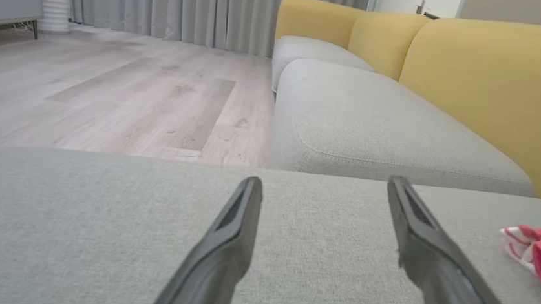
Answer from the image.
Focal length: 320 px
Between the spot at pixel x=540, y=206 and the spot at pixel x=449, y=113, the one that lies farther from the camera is the spot at pixel x=449, y=113.
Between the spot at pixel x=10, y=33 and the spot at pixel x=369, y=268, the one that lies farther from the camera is the spot at pixel x=10, y=33.
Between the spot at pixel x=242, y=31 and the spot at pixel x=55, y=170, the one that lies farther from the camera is the spot at pixel x=242, y=31.
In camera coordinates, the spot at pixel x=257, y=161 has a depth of 48 inches.
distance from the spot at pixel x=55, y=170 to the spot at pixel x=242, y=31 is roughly 133 inches
